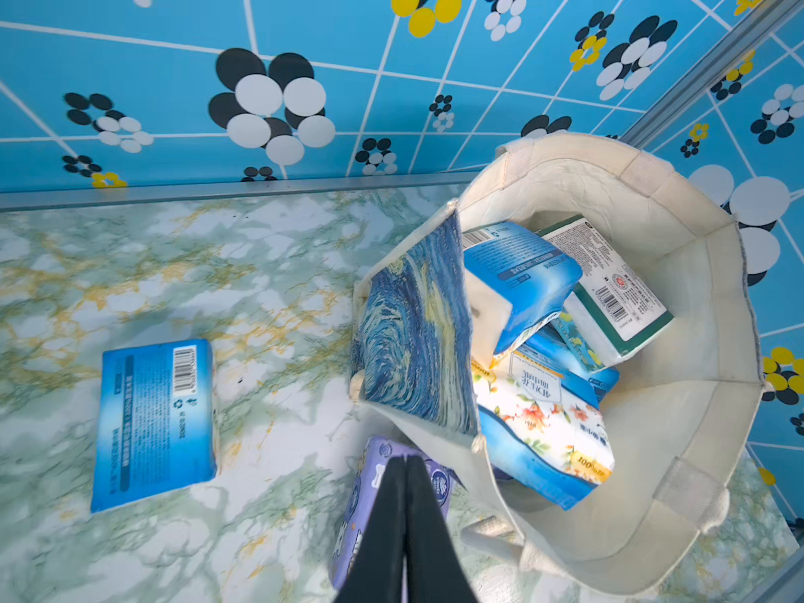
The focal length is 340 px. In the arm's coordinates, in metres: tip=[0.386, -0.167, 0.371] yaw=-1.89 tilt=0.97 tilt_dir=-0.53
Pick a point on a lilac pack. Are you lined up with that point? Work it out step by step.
Lilac pack: at (359, 512)
Where the gripper would land if it went straight down: (310, 469)
Offset right in the image ≈ -0.016 m (as if seen from straight overhead; perspective puts the point's pixel right of the landing spot)
Offset up in the image ≈ -0.007 m
Image right, in the arm's axes = (cos(yaw), sin(yaw)) = (cos(-1.89), sin(-1.89)) = (-0.314, -0.949)
Image up, in the arm's axes = (-sin(yaw), cos(yaw)) = (0.949, -0.314)
Move = offset right · image right + offset up · image up = -0.016 · (-0.314, -0.949) + (-0.007) · (0.949, -0.314) = (-0.002, 0.017) m
New position = tip + move = (0.386, -0.167) + (-0.002, 0.017) = (0.384, -0.150) m
Length of the move = √((-0.002)² + 0.017²) = 0.017 m
Lined up (within 0.02 m)? 0.017 < 0.02, so yes
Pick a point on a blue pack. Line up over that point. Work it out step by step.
Blue pack: at (156, 422)
Where the gripper would land if it went straight down: (310, 469)
Offset right in the image ≈ -0.153 m
Offset up in the image ≈ 0.036 m
Image right, in the arm's axes = (cos(yaw), sin(yaw)) = (cos(-1.89), sin(-1.89)) = (-0.314, -0.949)
Image up, in the arm's axes = (-sin(yaw), cos(yaw)) = (0.949, -0.314)
Move = offset right · image right + offset up · image up = -0.153 · (-0.314, -0.949) + 0.036 · (0.949, -0.314) = (0.082, 0.134) m
New position = tip + move = (0.386, -0.167) + (0.082, 0.134) = (0.468, -0.033) m
Length of the move = √(0.082² + 0.134²) = 0.157 m
Lined up before the move (within 0.02 m)? 0.157 ≥ 0.02, so no
